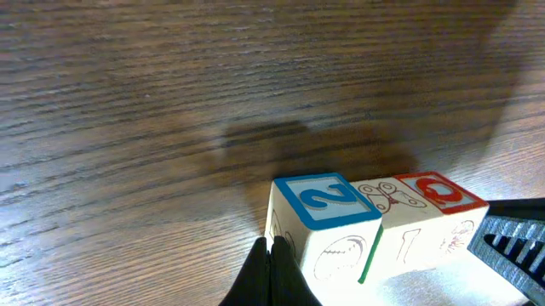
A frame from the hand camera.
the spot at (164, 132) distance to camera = 8.2 cm
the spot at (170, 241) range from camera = 10.0 cm
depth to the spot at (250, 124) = 9.2 cm
